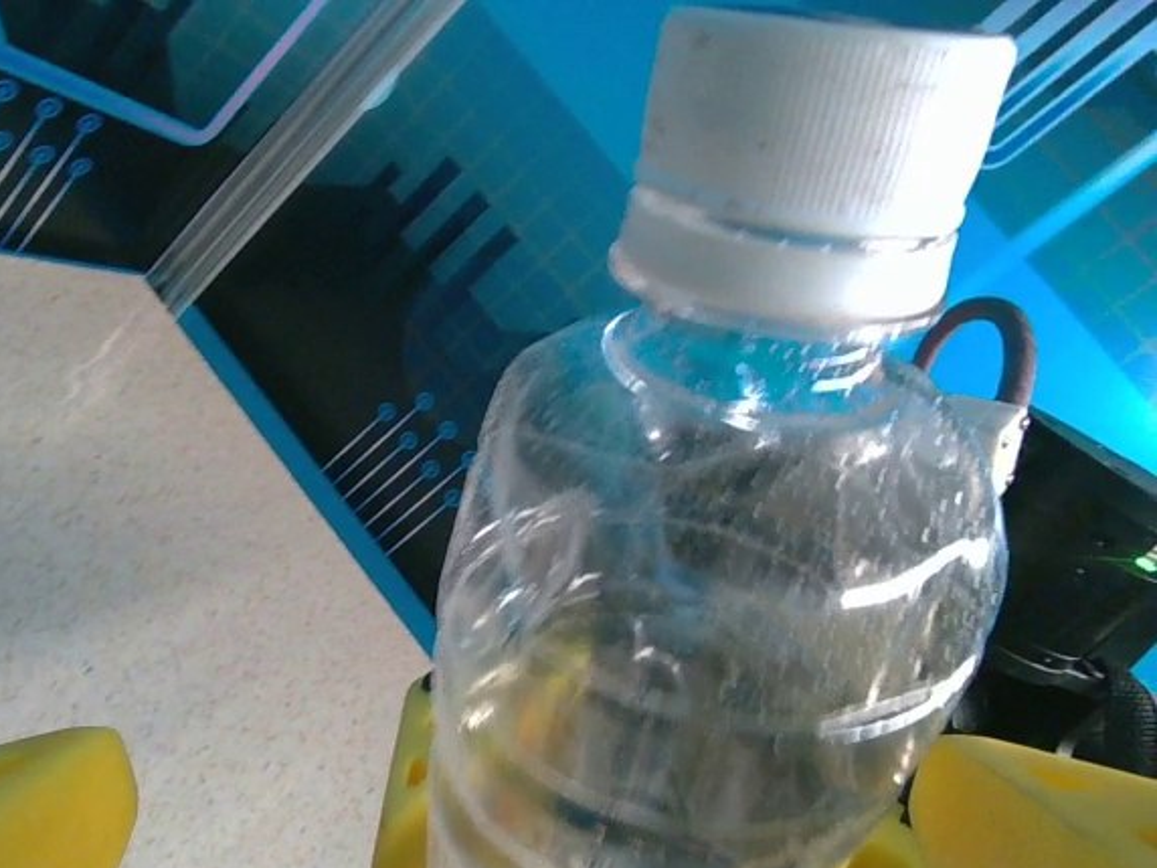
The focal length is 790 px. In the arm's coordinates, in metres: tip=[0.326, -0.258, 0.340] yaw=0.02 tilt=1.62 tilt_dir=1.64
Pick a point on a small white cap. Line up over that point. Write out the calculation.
Small white cap: at (814, 150)
Where the gripper would land: (520, 773)
Error right in the picture ≈ -0.032 m (as if seen from straight overhead; perspective puts the point's pixel right of the landing spot)
Error up in the picture ≈ 0.001 m
Picture right, in the arm's axes = (cos(yaw), sin(yaw)) = (cos(0.02), sin(0.02)) = (1.000, 0.020)
Picture up, in the arm's axes = (-sin(yaw), cos(yaw)) = (-0.020, 1.000)
Move = error right · picture right + error up · picture up = -0.032 · (1.000, 0.020) + 0.001 · (-0.020, 1.000) = (-0.032, 0.000) m
Target = tip + move = (0.326, -0.258) + (-0.032, 0.000) = (0.294, -0.258) m
Distance to move = √((-0.032)² + 0.000²) = 0.032 m
Already lined up (within 0.02 m)? 0.032 ≥ 0.02, so no
